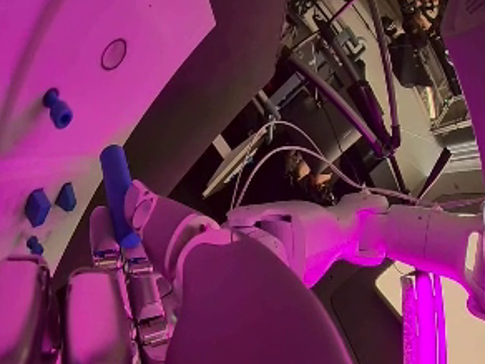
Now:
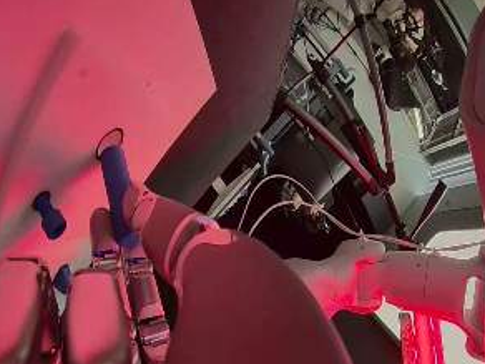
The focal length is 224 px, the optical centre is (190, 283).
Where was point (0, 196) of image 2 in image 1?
[16, 84]
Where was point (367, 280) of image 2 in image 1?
[369, 230]
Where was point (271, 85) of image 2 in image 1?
[273, 35]
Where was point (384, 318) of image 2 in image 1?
[386, 292]
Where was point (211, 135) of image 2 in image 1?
[213, 76]
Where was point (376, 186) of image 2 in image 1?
[381, 148]
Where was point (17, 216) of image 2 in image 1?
[28, 112]
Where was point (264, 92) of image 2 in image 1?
[266, 40]
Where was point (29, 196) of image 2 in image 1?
[39, 93]
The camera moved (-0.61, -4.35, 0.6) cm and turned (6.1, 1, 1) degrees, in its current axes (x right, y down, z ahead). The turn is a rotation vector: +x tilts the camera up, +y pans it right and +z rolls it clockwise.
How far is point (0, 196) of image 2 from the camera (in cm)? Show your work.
Same point in image 1: (16, 84)
Lens distortion: too large to triangulate
Estimated depth ≈ 8.4 cm
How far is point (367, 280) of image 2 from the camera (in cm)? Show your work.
Same point in image 1: (369, 230)
Lens distortion: too large to triangulate
Estimated depth ≈ 35.3 cm
